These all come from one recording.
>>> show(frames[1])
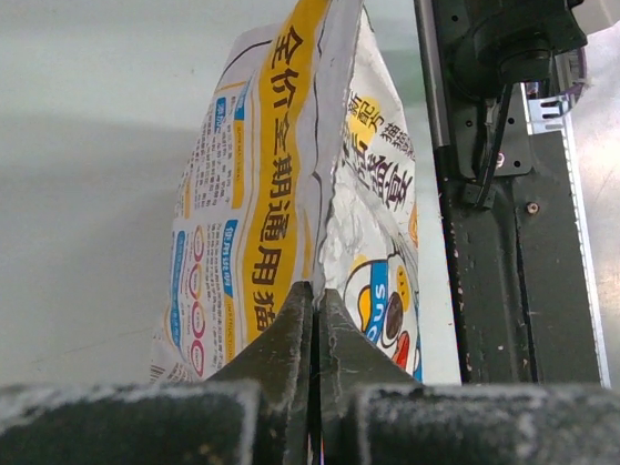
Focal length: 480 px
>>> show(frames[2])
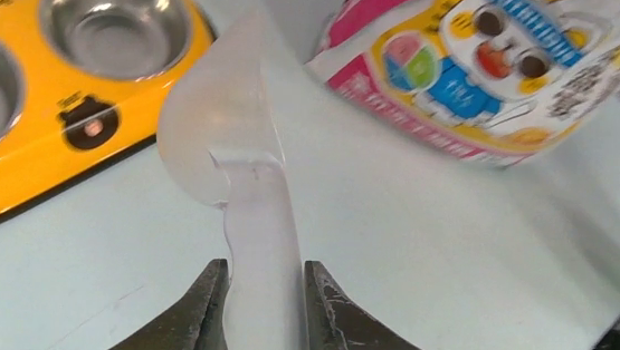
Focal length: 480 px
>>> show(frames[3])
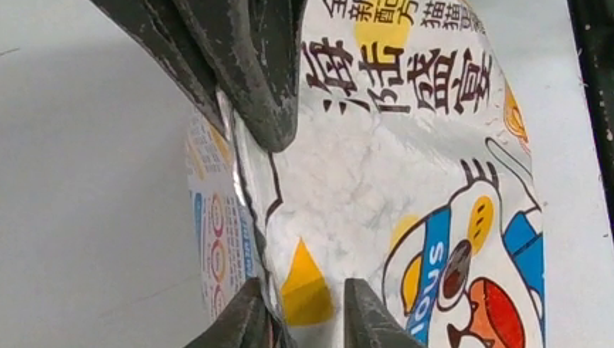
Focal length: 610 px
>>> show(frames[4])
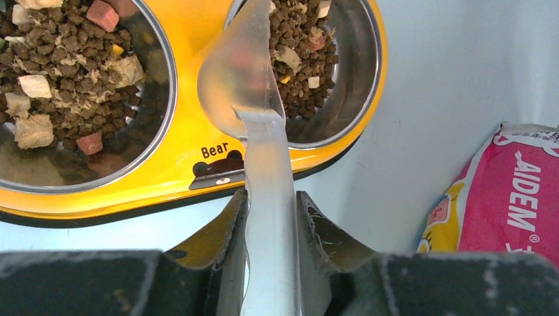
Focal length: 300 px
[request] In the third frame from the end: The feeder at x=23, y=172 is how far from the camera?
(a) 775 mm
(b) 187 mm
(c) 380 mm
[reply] c
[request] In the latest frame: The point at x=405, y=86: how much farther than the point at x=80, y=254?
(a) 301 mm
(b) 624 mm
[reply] a
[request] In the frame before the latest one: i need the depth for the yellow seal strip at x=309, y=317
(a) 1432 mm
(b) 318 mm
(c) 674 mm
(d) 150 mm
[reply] d
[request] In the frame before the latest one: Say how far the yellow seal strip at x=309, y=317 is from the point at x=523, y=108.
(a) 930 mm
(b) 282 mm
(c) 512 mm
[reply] b
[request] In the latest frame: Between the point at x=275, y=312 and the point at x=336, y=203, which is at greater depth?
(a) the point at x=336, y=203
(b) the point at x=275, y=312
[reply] a
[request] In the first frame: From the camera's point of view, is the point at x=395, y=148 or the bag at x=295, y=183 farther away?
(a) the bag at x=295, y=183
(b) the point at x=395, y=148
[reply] b
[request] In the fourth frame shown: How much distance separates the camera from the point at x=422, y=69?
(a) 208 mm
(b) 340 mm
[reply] b
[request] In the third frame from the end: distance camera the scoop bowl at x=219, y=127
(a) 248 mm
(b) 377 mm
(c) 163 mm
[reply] c
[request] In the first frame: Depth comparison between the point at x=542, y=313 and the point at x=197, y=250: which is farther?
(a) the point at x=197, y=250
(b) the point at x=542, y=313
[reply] b
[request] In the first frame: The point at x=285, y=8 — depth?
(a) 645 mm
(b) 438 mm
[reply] b
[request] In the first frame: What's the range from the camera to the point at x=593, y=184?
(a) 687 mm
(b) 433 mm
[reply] b
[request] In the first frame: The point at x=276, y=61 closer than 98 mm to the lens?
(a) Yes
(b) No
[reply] b
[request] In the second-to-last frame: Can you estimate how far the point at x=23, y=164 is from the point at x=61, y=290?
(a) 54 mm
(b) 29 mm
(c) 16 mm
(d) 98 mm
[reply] d
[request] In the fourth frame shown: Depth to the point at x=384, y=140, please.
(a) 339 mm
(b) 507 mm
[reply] a
